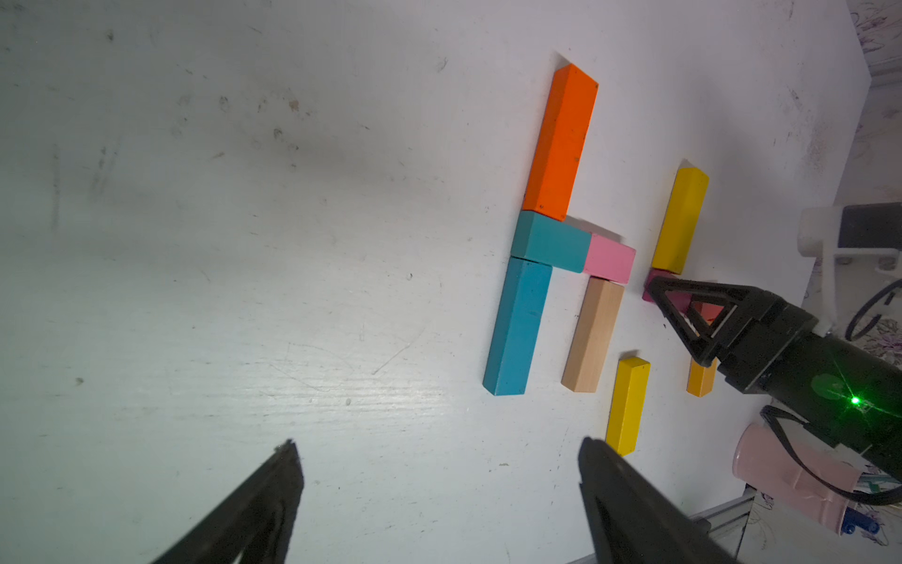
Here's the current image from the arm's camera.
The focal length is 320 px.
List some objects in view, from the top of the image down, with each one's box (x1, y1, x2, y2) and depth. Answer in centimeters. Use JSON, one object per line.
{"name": "orange wooden block", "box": [522, 64, 599, 221], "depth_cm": 20.4}
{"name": "yellow wooden block", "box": [652, 168, 709, 274], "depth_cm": 29.4}
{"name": "blue wooden block", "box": [511, 210, 591, 273], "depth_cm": 21.0}
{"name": "pink wooden block", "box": [583, 234, 636, 284], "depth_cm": 24.8}
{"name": "blue wooden block", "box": [483, 257, 552, 395], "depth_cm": 21.4}
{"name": "beige wooden block", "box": [561, 277, 624, 393], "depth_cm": 25.7}
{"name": "yellow wooden block", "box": [606, 357, 651, 456], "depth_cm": 30.1}

